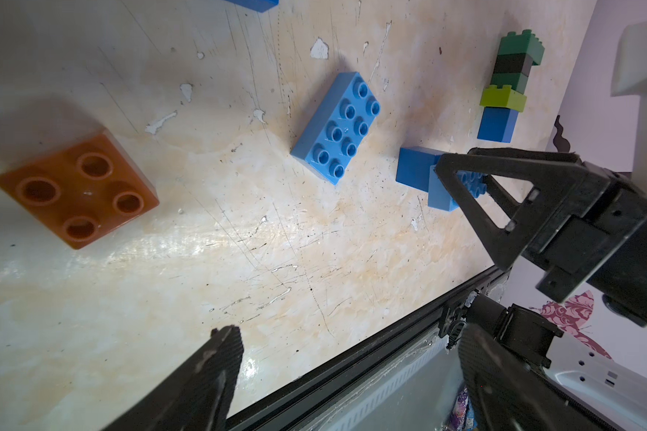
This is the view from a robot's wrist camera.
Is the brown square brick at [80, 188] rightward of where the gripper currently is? No.
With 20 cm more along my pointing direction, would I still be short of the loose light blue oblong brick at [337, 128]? No.
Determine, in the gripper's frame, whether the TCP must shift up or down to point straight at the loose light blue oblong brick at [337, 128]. Up.
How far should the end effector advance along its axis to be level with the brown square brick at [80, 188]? 0.8 in.
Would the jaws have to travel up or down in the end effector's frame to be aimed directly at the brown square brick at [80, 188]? Up.
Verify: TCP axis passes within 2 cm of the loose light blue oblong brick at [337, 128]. No.
